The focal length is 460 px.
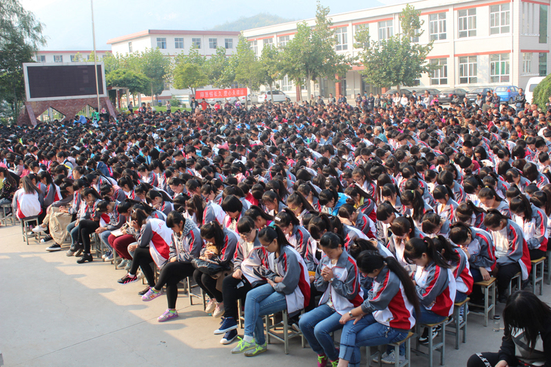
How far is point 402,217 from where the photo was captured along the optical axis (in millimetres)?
4055

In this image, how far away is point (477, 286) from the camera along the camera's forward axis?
447 cm

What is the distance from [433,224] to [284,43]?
42072mm

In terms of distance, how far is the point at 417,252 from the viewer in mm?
3473

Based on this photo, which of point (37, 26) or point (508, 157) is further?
point (37, 26)

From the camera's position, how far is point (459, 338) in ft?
13.1

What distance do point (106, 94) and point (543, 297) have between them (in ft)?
75.1

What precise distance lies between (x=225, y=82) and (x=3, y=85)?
56.8ft

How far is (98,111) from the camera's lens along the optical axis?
2286 cm

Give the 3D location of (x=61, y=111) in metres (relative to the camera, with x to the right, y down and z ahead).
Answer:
(-10.36, -3.47, 22.12)

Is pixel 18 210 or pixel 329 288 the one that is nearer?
pixel 329 288

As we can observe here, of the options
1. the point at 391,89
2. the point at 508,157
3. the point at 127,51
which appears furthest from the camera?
the point at 127,51

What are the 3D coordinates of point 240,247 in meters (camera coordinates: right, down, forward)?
(-0.35, 0.64, 4.57)

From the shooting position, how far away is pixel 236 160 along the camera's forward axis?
8.27 metres

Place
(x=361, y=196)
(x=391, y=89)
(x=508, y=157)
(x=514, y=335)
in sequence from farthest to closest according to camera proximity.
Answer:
1. (x=391, y=89)
2. (x=508, y=157)
3. (x=361, y=196)
4. (x=514, y=335)

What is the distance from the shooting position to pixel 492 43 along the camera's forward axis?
31234mm

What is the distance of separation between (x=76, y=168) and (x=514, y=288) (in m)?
6.89

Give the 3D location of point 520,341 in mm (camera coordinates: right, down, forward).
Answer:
(1451, 935, 2707)

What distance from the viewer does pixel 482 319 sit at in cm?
446

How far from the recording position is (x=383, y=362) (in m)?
3.76

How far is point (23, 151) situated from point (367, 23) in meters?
31.7

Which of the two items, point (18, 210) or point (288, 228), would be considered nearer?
point (288, 228)

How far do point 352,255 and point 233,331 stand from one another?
1463 mm
